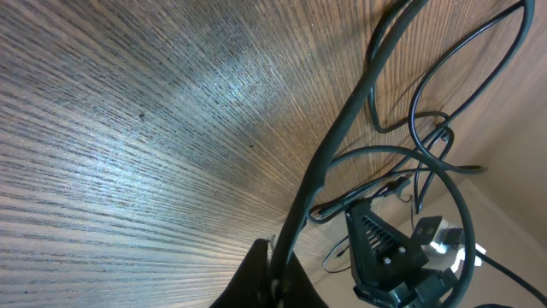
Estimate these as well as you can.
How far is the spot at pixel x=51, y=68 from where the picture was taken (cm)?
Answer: 6.2 cm.
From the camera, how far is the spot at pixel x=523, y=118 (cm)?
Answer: 52.1 cm.
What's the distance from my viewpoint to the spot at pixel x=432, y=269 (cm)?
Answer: 26.4 cm.
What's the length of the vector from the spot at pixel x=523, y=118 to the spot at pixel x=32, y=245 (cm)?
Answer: 70.9 cm.
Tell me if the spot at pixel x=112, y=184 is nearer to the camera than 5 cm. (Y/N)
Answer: N.
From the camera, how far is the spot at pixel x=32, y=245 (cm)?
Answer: 10.1 cm.
